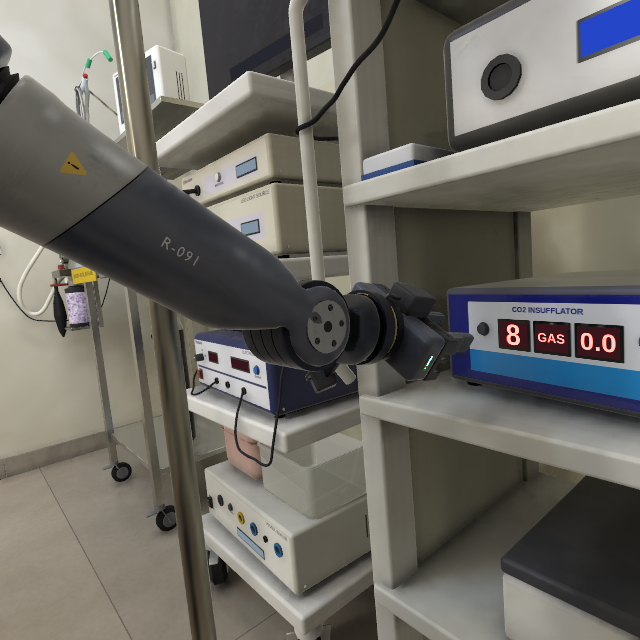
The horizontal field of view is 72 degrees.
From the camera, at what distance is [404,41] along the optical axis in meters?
0.61

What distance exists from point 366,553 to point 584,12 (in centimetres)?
98.1

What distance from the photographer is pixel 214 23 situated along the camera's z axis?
1.14 m

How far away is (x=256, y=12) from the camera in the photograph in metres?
1.04

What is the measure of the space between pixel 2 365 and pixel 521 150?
2.33 meters

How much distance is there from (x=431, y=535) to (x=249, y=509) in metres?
0.43

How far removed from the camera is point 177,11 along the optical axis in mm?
2403

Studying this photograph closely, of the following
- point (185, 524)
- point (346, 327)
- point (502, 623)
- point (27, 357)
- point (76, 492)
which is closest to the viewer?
point (346, 327)

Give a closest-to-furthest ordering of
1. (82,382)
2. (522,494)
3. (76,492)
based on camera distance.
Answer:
1. (522,494)
2. (76,492)
3. (82,382)

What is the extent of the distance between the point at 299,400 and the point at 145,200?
2.122 feet

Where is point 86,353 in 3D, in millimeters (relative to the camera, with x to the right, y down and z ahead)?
(-1193, 171, 2237)

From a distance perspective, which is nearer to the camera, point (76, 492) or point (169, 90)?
point (169, 90)

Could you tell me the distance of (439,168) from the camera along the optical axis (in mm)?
456

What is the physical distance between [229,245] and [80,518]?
1.75m

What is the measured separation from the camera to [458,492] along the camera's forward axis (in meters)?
0.73

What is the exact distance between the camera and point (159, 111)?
1.50 m

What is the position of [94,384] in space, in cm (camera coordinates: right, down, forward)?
(-116.6, 33.4, 226.6)

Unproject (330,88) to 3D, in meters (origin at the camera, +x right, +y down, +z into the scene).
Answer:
(0.038, -0.848, 1.605)

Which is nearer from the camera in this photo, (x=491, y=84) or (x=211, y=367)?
(x=491, y=84)

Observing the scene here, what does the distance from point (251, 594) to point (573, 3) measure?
4.316 ft

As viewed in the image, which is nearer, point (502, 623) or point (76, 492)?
point (502, 623)

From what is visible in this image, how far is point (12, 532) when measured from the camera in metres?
1.55

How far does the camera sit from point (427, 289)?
65.9cm
